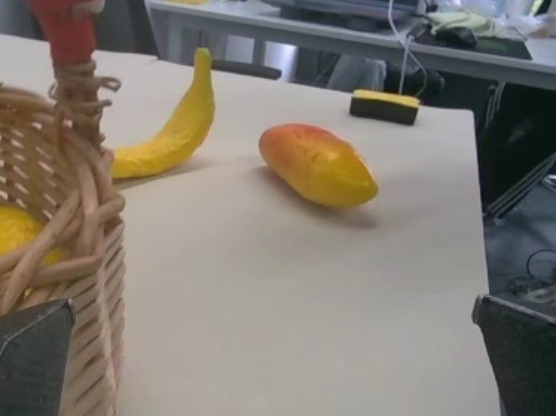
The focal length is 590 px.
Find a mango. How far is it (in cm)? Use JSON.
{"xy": [317, 162], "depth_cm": 39.7}
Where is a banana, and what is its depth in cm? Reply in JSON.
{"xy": [188, 125], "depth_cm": 43.7}
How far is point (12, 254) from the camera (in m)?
0.123
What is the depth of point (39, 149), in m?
0.233
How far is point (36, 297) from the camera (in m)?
0.130
